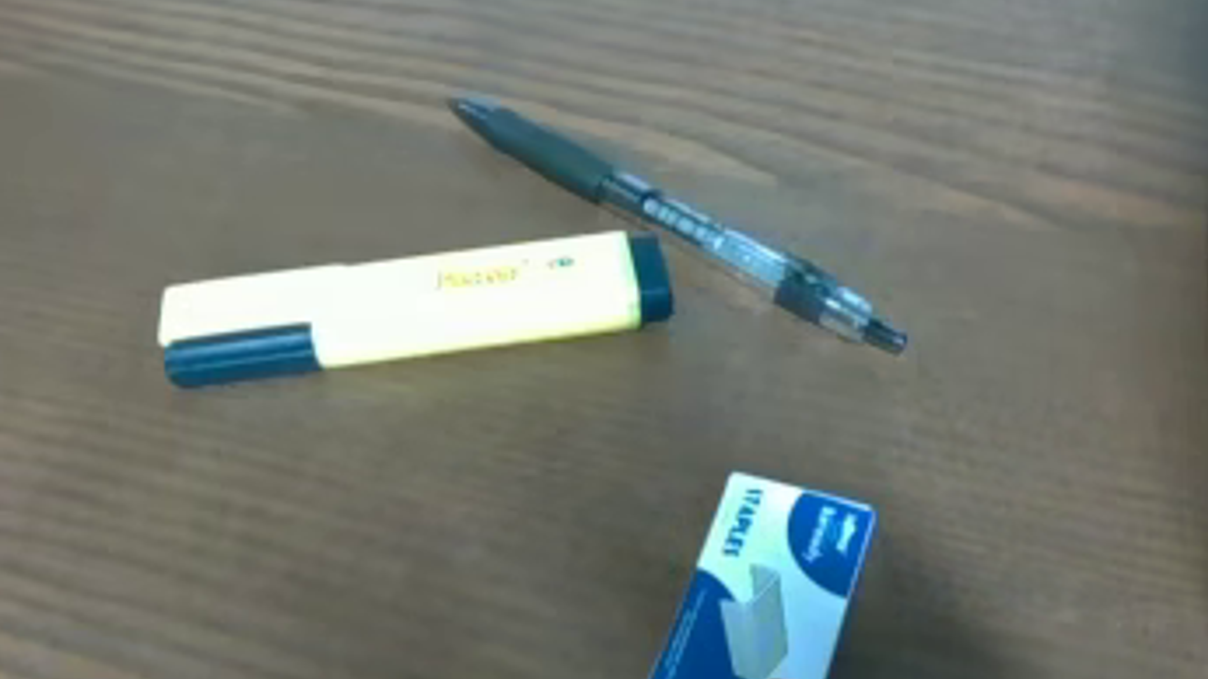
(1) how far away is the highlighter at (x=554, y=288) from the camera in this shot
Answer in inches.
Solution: About 11 inches from the camera.
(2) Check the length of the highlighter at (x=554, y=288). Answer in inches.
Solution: Probably 5 inches.
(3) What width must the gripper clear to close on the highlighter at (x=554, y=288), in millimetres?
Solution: Somewhere near 22 millimetres.
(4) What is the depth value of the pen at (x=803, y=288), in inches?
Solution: It's 11 inches away.
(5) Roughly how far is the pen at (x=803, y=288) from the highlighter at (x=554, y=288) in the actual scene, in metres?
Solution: The distance is about 0.06 metres.
